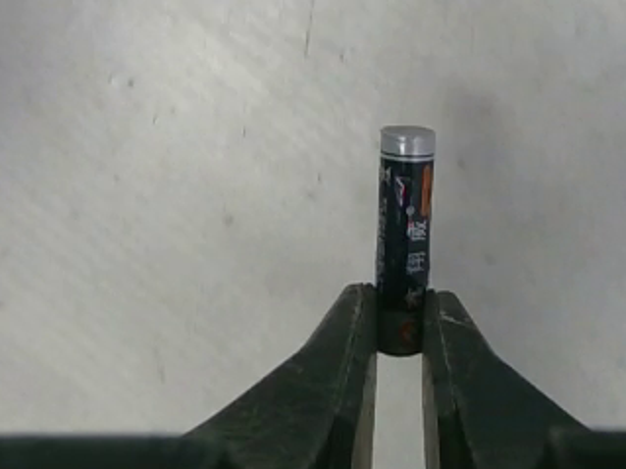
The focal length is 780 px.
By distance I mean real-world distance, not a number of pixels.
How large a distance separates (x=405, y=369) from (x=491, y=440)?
0.371 feet

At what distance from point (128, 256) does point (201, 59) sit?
0.051m

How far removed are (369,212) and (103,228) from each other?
2.46 inches

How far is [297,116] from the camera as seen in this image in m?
0.168

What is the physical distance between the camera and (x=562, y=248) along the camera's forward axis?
6.65 inches

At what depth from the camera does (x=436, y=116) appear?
163 millimetres

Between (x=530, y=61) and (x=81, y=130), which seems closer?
(x=530, y=61)

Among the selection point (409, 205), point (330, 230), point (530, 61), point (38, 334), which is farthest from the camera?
point (38, 334)

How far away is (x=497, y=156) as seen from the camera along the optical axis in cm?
16.4

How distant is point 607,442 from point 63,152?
0.165 m

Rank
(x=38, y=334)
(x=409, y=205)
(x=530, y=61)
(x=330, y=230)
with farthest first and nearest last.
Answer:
(x=38, y=334)
(x=330, y=230)
(x=530, y=61)
(x=409, y=205)

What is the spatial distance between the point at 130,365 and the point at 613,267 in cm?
11.9

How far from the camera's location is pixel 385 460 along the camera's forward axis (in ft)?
0.649

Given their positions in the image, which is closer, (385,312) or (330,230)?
(385,312)

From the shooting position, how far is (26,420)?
0.693 ft

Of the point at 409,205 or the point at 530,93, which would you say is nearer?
the point at 409,205

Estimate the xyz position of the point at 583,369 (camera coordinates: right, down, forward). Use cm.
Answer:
(6.5, 3.2, 17.9)

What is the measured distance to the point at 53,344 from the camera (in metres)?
0.201

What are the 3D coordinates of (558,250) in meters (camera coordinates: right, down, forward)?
(0.055, 0.004, 0.169)

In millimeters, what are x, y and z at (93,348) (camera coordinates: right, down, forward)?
(-53, 28, 199)

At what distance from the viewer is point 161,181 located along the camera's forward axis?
0.179 metres

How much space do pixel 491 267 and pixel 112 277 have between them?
0.089 metres

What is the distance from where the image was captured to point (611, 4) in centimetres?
14.8
